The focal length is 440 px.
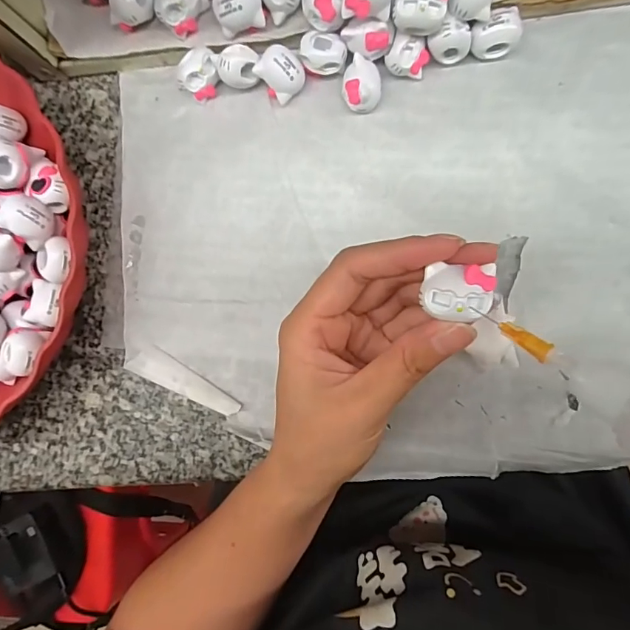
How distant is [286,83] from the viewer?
0.779 feet

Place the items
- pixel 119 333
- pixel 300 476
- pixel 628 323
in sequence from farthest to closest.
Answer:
pixel 119 333 → pixel 628 323 → pixel 300 476

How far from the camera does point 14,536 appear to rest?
20.09 inches

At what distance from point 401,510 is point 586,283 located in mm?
183

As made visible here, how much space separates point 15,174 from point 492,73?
26.0cm

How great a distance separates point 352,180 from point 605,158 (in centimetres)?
13.2

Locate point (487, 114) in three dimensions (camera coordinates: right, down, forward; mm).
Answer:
(93, -108, 239)

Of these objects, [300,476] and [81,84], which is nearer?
[300,476]

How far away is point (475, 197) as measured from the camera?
0.784 feet

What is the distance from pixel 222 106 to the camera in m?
0.26

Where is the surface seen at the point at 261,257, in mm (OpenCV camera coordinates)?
(-31, -33, 253)

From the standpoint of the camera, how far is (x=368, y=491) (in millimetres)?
308

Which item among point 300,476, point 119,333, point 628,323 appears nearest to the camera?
point 300,476

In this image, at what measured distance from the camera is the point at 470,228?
0.779 feet

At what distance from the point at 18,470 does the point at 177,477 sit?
10.2 cm

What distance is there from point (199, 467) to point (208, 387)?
0.05m

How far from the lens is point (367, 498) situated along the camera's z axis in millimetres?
305

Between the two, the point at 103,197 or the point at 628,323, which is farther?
the point at 103,197

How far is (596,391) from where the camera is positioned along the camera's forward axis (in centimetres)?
12.0

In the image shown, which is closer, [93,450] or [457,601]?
[457,601]

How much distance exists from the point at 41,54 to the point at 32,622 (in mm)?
628

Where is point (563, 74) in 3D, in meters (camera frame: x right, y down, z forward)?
(0.131, -0.127, 0.234)

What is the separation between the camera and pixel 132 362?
0.26 m
